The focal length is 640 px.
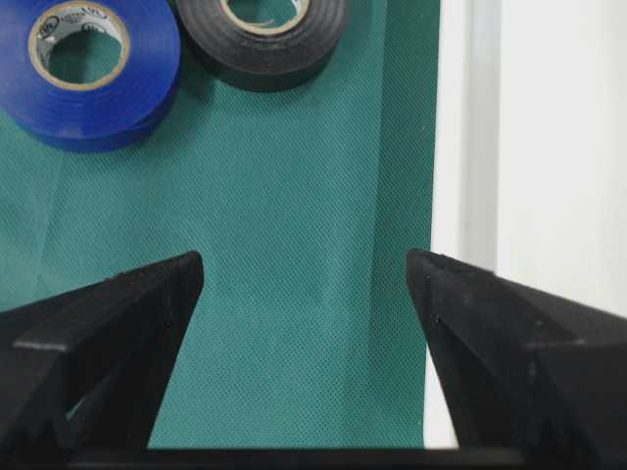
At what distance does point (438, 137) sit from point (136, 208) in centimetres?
11.8

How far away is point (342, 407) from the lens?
0.247m

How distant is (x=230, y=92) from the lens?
261mm

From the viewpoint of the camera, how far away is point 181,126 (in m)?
0.256

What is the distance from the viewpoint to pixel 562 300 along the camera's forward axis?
10.8 cm

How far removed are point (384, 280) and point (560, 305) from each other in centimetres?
15.4

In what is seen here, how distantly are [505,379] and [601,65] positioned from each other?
238 millimetres

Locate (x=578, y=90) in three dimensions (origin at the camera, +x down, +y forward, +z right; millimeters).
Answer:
(-68, 282, 119)

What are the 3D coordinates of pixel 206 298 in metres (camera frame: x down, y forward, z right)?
(0.021, 0.247, -0.040)

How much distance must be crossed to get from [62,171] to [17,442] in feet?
0.608

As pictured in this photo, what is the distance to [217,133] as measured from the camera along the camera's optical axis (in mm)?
258

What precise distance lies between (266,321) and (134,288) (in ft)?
0.434

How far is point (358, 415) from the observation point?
0.248m

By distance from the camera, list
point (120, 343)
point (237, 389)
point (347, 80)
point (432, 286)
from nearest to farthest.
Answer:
point (120, 343) → point (432, 286) → point (237, 389) → point (347, 80)

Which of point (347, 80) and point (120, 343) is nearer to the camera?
point (120, 343)

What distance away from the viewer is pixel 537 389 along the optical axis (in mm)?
84

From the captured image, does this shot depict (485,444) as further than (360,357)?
No

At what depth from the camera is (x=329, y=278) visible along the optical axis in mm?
255

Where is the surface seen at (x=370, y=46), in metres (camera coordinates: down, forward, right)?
(-0.085, 0.273, 0.026)

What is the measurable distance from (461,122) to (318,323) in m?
0.094

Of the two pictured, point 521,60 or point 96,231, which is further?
point 521,60

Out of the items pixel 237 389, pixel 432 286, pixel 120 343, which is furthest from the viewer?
pixel 237 389

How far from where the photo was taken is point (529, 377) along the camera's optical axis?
3.40 inches
